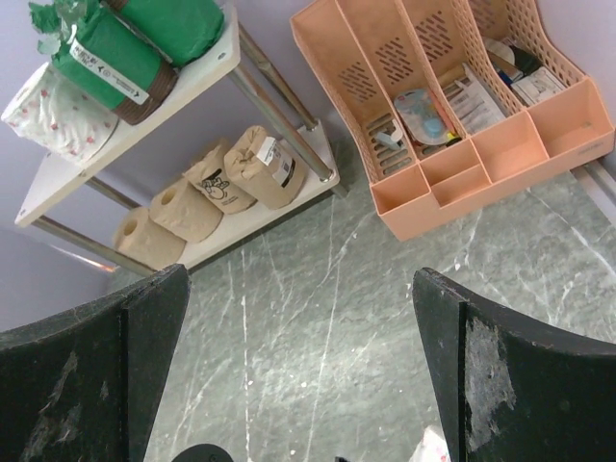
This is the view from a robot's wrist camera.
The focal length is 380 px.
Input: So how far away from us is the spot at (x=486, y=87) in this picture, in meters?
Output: 0.660 meters.
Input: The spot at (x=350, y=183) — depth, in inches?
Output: 29.9 inches.
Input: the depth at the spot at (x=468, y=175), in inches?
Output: 22.1 inches.
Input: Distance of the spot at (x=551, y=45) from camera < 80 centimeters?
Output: Yes.
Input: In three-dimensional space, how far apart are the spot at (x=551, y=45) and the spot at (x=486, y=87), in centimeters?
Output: 11.8 centimeters.
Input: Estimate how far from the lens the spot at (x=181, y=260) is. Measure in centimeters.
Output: 83.0 centimeters.
